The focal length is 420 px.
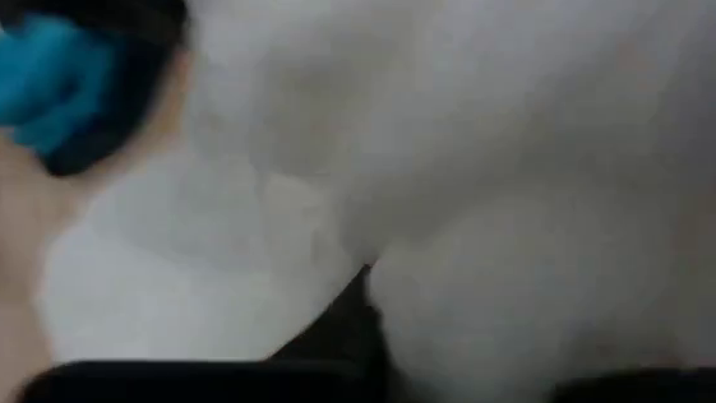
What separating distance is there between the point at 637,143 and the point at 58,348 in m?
0.328

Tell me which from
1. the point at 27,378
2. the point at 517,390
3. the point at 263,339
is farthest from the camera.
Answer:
the point at 27,378

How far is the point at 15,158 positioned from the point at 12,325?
0.587 feet

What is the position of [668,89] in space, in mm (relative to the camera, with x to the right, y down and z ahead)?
(70, -25, 90)

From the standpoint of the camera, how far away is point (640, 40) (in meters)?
0.091

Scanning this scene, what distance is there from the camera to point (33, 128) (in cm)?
33.2

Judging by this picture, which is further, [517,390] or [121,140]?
[121,140]

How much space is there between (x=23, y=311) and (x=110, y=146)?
5.82 inches

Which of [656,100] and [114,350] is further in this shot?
[114,350]

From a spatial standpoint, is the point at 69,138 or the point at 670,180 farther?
the point at 69,138

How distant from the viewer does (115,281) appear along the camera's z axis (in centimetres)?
25.5

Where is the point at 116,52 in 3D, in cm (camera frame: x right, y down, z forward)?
(-18.3, -11.3, 32.1)

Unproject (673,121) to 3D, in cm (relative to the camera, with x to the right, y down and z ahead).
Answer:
(7.1, -1.8, 8.9)

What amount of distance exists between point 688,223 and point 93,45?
14.40 inches

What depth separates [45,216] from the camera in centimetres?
36.4

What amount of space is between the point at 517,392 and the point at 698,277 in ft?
0.183

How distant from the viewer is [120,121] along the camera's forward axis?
0.342m

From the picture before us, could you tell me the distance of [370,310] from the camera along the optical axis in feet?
0.248

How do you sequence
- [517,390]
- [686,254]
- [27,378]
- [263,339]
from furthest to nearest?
[27,378]
[263,339]
[686,254]
[517,390]

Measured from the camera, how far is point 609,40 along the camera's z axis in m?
0.092

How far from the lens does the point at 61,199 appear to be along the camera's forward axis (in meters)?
0.357

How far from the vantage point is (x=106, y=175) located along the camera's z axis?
33.2cm

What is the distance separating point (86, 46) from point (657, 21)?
34.9cm
